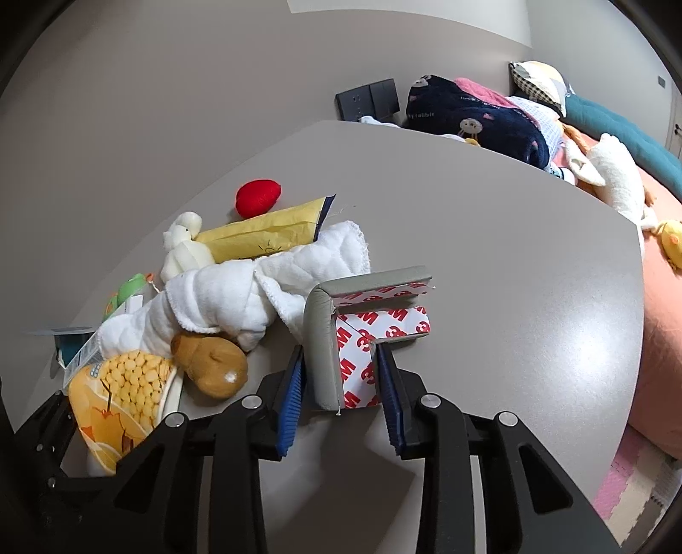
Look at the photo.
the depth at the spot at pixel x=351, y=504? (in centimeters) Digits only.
8.9
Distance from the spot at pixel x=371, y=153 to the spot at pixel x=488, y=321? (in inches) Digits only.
9.0
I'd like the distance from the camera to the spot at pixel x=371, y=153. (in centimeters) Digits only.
27.0
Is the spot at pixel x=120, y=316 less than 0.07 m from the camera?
no
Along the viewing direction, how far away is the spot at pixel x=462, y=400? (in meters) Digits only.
0.108
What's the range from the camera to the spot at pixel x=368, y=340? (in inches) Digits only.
4.8
